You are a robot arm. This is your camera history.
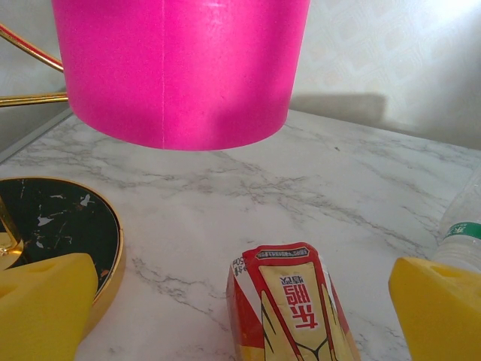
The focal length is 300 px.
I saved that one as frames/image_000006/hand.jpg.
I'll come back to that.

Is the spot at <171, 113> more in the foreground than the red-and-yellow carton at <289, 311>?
yes

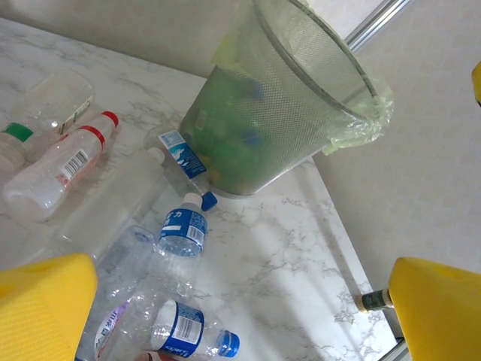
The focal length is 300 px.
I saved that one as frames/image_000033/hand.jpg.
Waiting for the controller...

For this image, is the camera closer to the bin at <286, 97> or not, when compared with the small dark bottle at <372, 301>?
yes

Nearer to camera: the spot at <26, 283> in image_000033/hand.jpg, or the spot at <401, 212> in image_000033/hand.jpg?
spot at <26, 283> in image_000033/hand.jpg

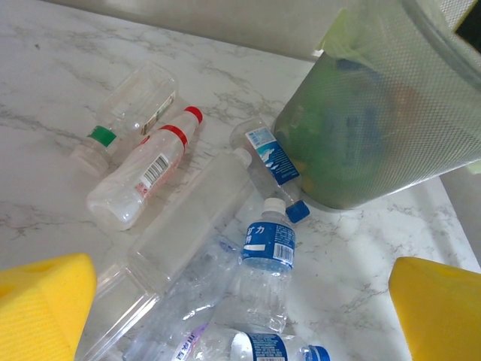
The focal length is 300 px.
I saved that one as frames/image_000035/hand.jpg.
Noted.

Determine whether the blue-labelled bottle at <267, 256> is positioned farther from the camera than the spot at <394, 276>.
yes

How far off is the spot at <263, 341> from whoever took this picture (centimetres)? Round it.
31

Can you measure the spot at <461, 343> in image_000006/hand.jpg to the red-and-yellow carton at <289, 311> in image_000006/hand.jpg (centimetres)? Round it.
8

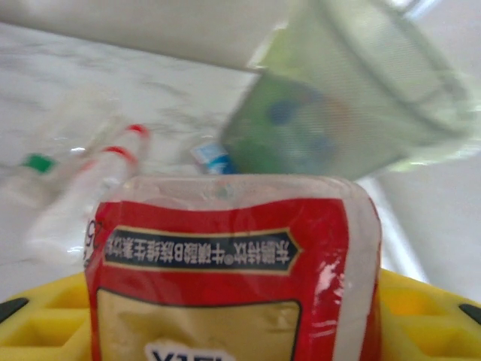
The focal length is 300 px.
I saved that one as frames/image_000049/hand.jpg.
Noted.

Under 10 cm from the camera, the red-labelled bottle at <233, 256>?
yes

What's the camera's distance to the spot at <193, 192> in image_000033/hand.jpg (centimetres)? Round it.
48

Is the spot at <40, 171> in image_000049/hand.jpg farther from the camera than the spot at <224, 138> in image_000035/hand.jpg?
no

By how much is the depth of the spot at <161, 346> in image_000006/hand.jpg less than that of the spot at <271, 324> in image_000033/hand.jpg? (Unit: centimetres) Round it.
31

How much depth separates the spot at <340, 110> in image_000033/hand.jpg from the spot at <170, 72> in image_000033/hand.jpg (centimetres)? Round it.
30

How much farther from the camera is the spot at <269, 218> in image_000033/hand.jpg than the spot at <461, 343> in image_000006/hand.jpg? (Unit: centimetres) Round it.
54

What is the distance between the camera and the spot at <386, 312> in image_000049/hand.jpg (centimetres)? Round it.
6

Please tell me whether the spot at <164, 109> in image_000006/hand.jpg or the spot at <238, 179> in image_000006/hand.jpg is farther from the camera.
spot at <238, 179> in image_000006/hand.jpg

